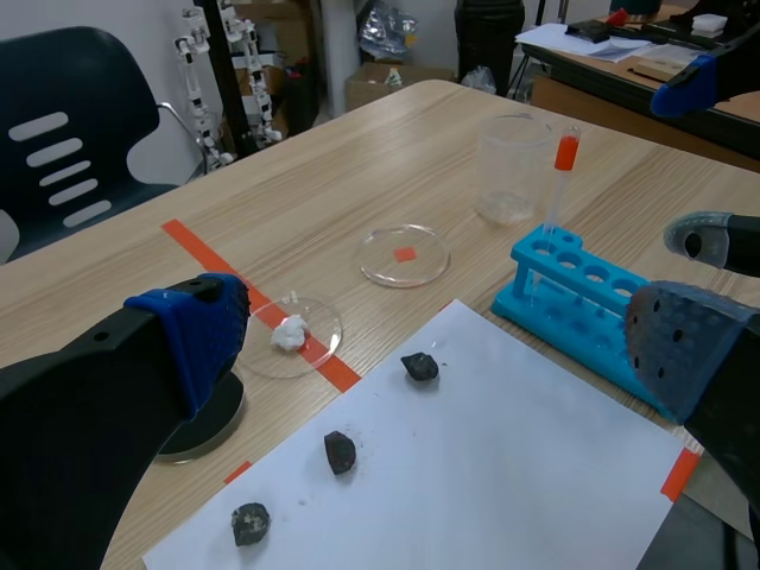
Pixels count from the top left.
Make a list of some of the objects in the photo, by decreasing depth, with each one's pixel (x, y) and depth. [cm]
cardboard box: [366, 86], 227.7 cm
cardboard box: [274, 77], 225.1 cm
white paper sheet: [551, 36], 105.8 cm
black plastic chair: [75, 101], 93.4 cm
clear glass dish: [404, 255], 46.9 cm
clear plastic beaker: [515, 153], 44.0 cm
blue test tube rack: [568, 296], 40.0 cm
clear glass dish: [258, 356], 38.5 cm
white cotton ball: [290, 335], 38.3 cm
dark rock: [420, 367], 34.9 cm
black round disc: [220, 417], 33.7 cm
white paper sheet: [467, 448], 31.9 cm
test tube: [568, 147], 31.0 cm
dark rock: [341, 451], 30.2 cm
dark rock: [251, 523], 27.0 cm

